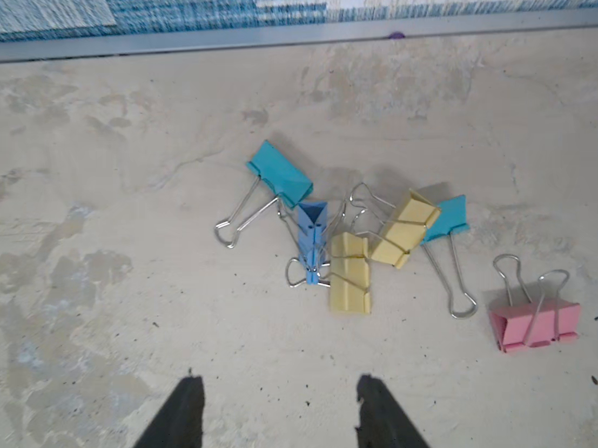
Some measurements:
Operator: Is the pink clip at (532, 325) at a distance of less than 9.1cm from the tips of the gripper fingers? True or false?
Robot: False.
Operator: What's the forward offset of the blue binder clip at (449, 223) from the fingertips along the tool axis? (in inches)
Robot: 6.9in.
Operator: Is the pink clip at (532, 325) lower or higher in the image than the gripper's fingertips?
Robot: Higher.
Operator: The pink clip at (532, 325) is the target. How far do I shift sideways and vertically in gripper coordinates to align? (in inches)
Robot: 6.5in to the right and 3.6in down.
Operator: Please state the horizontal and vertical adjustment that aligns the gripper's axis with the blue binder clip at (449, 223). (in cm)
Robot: 12.5cm to the right and 5.2cm down.
